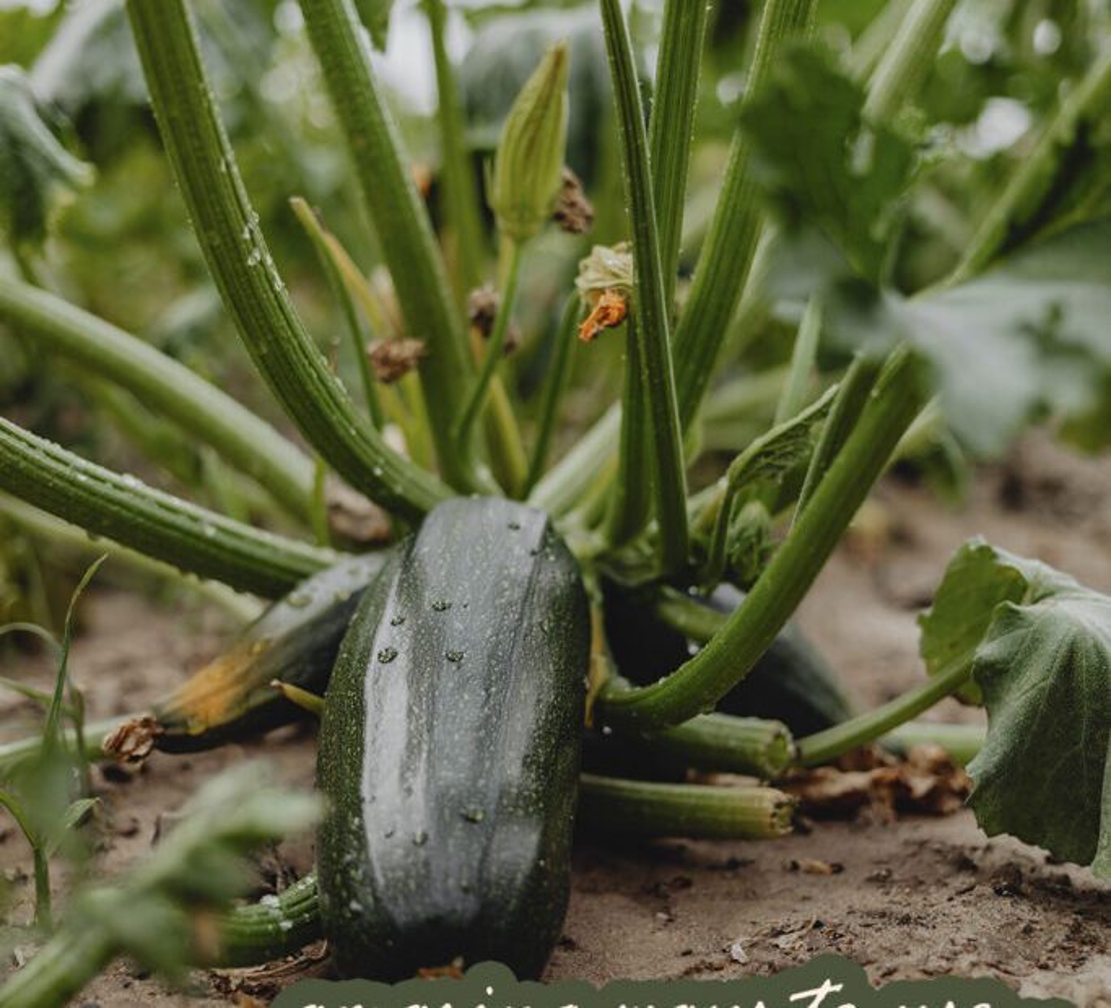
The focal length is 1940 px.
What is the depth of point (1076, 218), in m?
0.60
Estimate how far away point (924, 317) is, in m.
0.58
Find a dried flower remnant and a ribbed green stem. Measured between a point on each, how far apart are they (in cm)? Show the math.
Dried flower remnant: pixel (605, 288), depth ≈ 74.9 cm
Ribbed green stem: pixel (784, 566), depth ≈ 67.5 cm
Difference in the image plane ≈ 12.1 cm
Depth difference = 74.9 − 67.5 = 7.4 cm
Straight-line distance = √(difference in the image plane² + depth difference²) = √(12.1² + 7.4²) = 14.2 cm
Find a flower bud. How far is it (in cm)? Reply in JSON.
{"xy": [532, 150], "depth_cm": 84.6}
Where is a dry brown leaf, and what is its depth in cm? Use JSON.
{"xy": [884, 786], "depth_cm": 86.3}
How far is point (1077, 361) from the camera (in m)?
0.57
